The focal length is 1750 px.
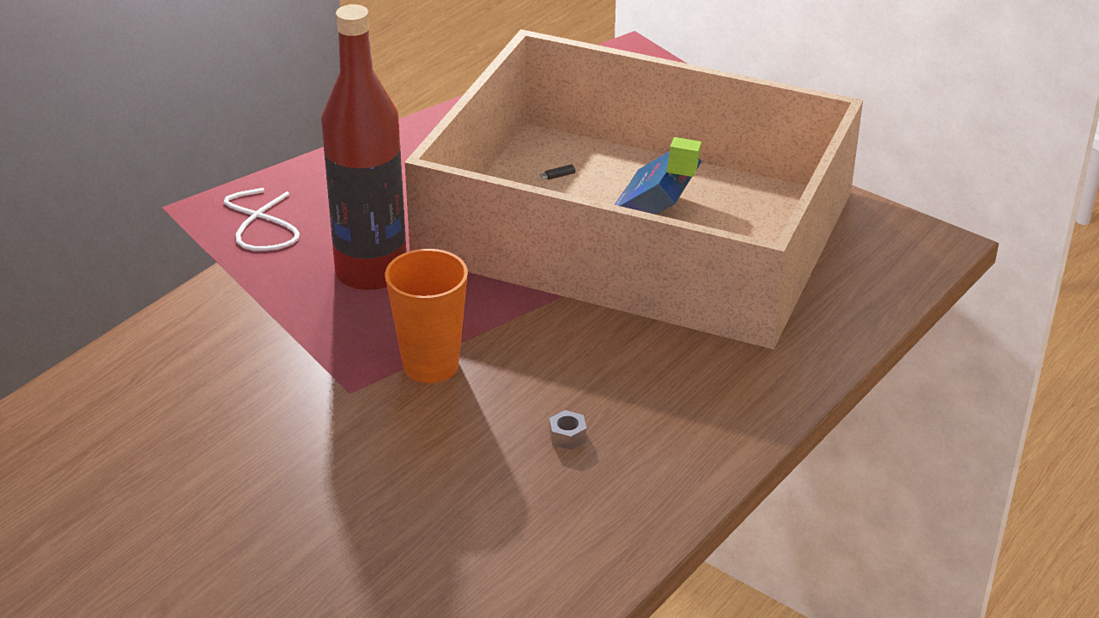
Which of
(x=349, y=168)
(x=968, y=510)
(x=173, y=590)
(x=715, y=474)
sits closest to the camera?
(x=173, y=590)

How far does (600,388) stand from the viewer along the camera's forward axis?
5.527 feet

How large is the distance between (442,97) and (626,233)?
7.324 ft

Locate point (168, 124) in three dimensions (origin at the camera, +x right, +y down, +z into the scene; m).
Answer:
(-0.481, -0.233, 2.208)

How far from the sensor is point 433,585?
4.858ft

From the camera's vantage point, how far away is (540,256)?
178.0 centimetres

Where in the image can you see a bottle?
(362,162)

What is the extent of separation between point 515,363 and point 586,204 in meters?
0.17

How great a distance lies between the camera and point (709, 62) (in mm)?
2257

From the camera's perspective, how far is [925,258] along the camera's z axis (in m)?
1.85

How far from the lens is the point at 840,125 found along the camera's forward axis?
183.6 centimetres

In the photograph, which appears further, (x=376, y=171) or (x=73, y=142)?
(x=73, y=142)

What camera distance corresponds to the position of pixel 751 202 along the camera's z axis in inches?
75.94

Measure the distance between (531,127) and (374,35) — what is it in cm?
214.4

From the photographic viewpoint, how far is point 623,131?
201.1 cm

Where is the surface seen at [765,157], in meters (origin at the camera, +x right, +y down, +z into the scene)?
(0.242, -0.170, 1.956)

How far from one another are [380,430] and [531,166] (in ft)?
1.53

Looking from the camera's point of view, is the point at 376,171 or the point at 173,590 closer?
the point at 173,590
